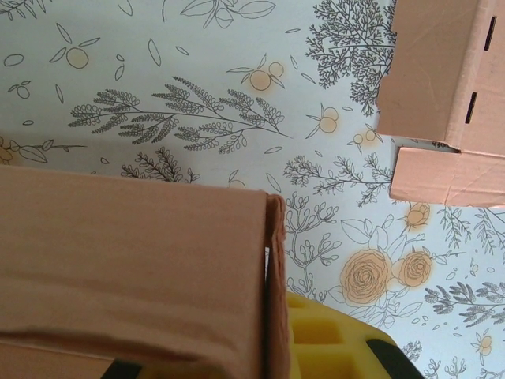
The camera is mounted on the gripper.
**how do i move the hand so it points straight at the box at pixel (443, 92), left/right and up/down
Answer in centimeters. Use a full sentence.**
The horizontal and vertical correction to target the box at pixel (443, 92) is 10.3 cm to the right and 4.9 cm up.

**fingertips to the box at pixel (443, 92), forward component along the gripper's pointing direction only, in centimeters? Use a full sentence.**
Along the tool axis, the box at pixel (443, 92) sits beyond the tool tip by 10.4 cm.

